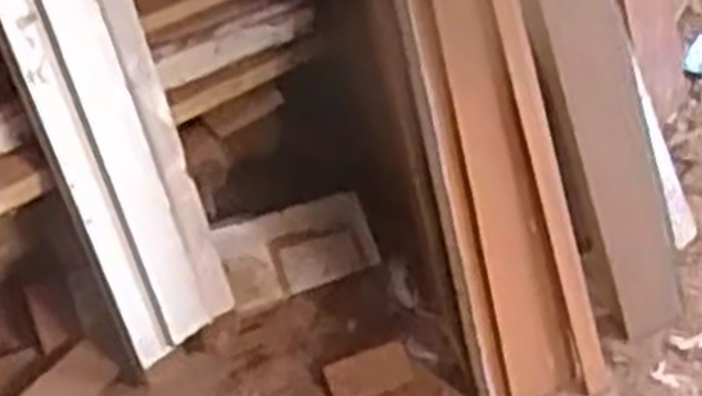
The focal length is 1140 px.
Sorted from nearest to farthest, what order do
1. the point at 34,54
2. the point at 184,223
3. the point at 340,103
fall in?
the point at 34,54, the point at 184,223, the point at 340,103

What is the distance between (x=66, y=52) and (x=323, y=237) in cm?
57.7

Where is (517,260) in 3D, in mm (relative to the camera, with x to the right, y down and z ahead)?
(234, 87, 1598)

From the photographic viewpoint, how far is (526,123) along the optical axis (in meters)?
1.56

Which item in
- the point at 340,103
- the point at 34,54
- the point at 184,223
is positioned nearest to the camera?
the point at 34,54

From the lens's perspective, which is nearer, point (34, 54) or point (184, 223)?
point (34, 54)

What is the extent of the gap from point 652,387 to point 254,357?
1.851 ft

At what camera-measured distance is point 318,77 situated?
1655 millimetres

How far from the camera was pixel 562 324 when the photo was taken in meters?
1.61

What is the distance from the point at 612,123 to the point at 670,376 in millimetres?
372

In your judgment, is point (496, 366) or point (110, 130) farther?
point (496, 366)

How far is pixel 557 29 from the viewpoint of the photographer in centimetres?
160.1

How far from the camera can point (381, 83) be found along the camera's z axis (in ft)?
5.20

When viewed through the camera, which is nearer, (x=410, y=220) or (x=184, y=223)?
(x=184, y=223)

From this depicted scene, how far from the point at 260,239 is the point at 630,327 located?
1.864 feet

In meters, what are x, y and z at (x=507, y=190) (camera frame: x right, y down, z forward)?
(0.218, -0.011, 1.586)

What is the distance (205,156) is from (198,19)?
23.4 cm

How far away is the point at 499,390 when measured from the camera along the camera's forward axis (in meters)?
1.58

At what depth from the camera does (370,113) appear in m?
1.63

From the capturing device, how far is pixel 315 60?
5.387ft

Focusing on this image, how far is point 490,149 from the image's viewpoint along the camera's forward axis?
5.175 ft

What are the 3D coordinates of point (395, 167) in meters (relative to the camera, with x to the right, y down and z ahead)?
(0.064, -0.045, 1.641)

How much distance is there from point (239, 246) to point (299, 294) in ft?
0.40
